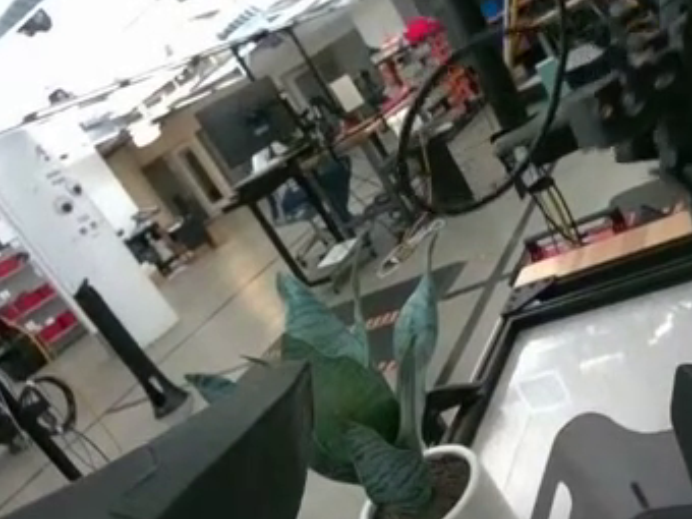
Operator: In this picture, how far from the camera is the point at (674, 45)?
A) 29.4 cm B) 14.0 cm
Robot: A
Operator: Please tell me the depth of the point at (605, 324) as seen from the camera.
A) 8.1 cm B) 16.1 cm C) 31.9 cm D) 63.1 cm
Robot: D
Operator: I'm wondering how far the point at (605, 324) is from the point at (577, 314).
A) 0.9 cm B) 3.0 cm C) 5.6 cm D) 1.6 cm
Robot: C
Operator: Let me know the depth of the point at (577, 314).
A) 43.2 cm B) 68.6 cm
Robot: B
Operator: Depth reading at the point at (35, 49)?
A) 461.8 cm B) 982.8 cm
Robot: A
